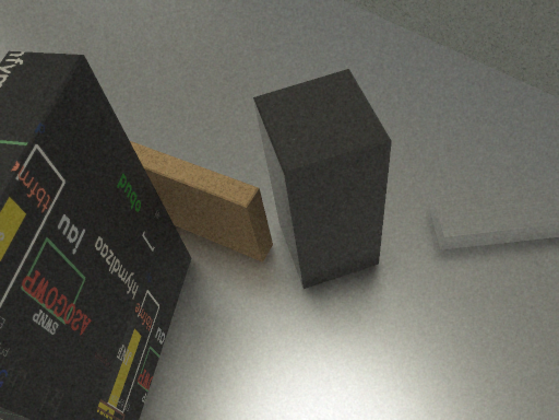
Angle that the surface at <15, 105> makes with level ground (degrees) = 0
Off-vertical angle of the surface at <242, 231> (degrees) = 0
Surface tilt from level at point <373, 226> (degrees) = 90
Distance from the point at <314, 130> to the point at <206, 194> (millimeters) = 79
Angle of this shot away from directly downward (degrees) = 34
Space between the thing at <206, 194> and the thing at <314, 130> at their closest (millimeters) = 8
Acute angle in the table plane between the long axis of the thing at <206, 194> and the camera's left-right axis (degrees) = 28
